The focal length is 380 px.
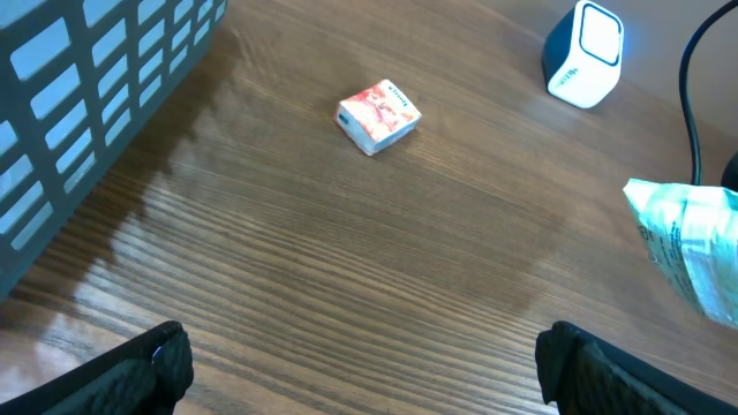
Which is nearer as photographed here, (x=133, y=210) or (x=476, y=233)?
(x=133, y=210)

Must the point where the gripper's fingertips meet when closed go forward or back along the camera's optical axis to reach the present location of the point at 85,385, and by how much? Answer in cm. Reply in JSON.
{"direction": "back", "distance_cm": 3.3}

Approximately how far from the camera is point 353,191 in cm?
33.4

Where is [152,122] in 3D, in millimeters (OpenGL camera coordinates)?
(-172, 68, -294)

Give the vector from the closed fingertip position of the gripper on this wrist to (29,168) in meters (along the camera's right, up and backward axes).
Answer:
(-0.152, 0.051, -0.071)

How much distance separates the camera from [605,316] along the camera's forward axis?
377mm

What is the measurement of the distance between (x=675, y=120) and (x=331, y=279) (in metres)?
0.725

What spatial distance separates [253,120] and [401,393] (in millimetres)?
253

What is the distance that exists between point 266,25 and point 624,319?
1.589 ft

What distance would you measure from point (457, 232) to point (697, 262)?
18.8 centimetres

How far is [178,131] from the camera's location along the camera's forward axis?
0.978 ft

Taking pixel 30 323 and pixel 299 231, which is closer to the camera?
pixel 30 323

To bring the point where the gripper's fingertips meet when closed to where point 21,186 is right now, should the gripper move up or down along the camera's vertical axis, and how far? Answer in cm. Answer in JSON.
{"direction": "up", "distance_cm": 4.4}

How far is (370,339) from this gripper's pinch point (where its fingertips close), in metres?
0.193

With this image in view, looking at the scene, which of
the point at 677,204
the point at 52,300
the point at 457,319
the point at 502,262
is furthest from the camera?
the point at 502,262

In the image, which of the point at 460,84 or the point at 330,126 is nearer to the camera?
the point at 330,126

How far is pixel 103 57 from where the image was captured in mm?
173

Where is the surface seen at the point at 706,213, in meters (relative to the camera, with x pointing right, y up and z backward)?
(0.165, -0.003, -0.181)

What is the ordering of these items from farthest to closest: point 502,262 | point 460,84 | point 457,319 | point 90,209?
point 460,84, point 502,262, point 457,319, point 90,209

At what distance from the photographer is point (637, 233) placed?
463 mm

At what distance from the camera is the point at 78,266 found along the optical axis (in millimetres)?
230

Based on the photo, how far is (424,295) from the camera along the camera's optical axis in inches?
12.26

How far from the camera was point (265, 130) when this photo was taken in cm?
33.0

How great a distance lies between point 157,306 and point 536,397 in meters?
0.296

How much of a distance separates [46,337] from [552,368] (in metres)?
0.258

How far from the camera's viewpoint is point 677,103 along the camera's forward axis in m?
0.693

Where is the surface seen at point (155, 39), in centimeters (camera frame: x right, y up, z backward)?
(-12.5, 9.8, -21.6)
